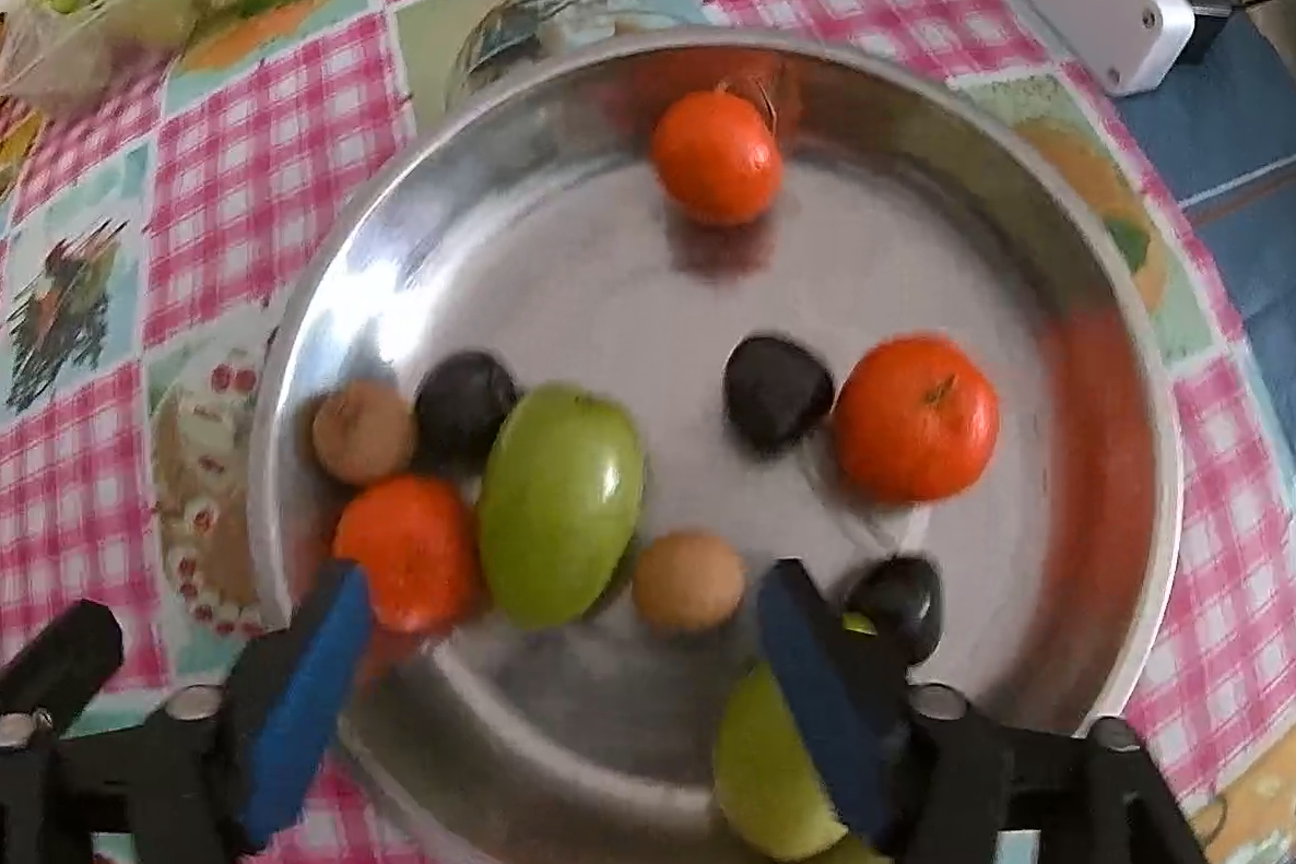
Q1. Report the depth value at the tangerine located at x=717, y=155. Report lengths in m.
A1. 0.162m.

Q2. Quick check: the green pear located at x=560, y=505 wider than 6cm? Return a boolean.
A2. False

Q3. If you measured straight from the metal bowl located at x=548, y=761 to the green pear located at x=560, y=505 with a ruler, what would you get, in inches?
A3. 2.7in.

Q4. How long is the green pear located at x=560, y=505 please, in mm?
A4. 54mm.

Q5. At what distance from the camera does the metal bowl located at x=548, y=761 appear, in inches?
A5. 5.9in.

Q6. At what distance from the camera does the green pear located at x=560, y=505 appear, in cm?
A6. 13.9cm.

